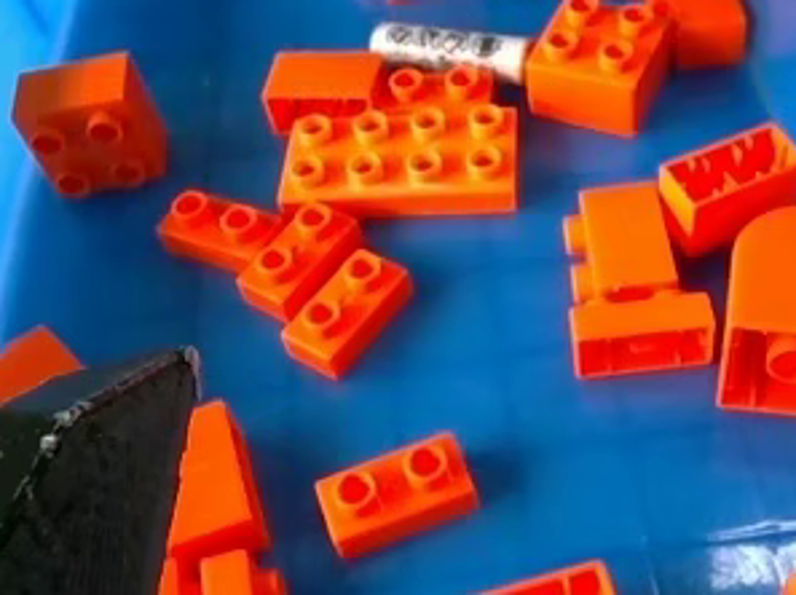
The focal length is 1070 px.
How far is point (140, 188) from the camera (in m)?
0.288
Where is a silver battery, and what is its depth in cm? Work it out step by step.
Position in the image: (403, 44)
Opposite edges: (374, 34), (521, 61)
Span in pixels = sqrt((521 - 374)^2 + (61 - 34)^2) = 149 px
Physical span: about 4.3 cm
Depth = focal length * physical span / span in pixels = 1070 * 4.3 / 149 = 30.9 cm
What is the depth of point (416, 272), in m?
0.259
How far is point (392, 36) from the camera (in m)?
0.296
